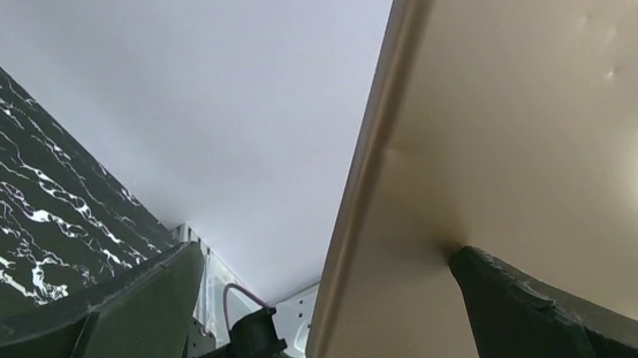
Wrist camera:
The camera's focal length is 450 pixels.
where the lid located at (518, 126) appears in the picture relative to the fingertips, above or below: above
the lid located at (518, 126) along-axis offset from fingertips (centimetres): 1.5
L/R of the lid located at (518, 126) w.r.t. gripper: right
